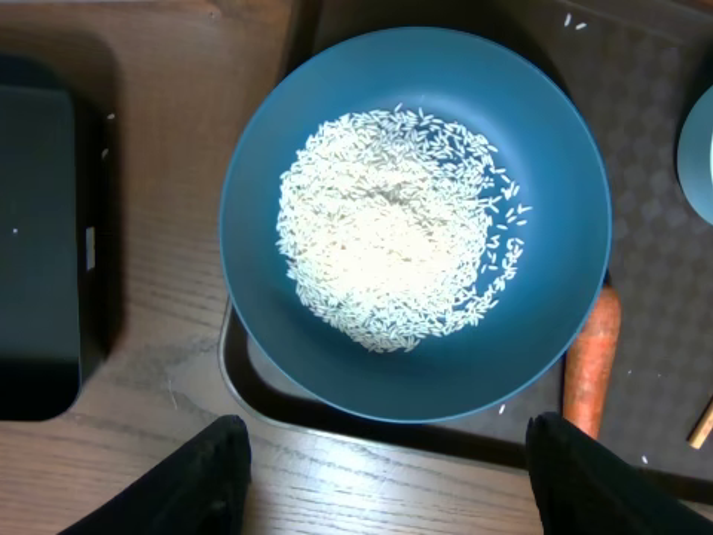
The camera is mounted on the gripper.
To centre the black tray near (635, 64), which direction would be productive to pan, right or left?

Right.

Seen from the wrist camera, if the arm fetches the carrot and brings it back to the gripper's starting point, is the trip back a move to the left?

Yes.

Of left or right, which half of the picture contains the carrot?

Right.

